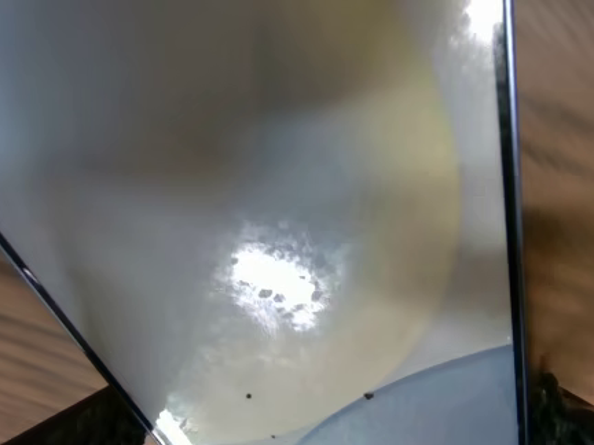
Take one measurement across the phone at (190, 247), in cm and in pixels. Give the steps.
True span ≈ 8.9 cm
Edges: (2, 247), (520, 247)
Span in the image = 520 − 2 = 518 px
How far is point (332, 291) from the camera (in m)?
0.081
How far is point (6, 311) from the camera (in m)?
0.083
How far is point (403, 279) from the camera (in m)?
0.080
